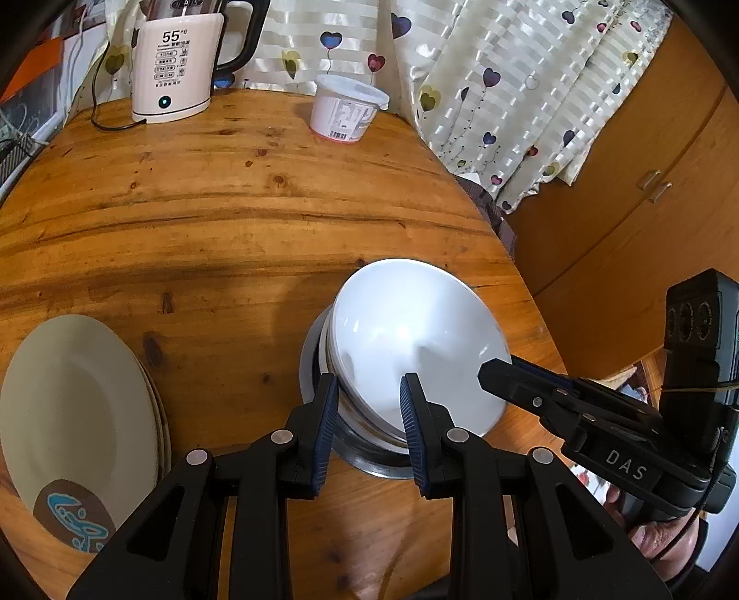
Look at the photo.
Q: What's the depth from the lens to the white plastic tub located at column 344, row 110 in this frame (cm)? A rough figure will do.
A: 34 centimeters
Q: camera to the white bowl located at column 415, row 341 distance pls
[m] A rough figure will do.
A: 0.18 meters
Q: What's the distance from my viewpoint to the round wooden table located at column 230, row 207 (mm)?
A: 244 millimeters
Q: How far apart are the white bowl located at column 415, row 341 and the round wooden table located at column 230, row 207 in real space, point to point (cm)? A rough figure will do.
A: 21 centimeters
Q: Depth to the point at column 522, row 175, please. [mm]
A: 811 millimeters
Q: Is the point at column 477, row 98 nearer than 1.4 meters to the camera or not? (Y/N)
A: Y
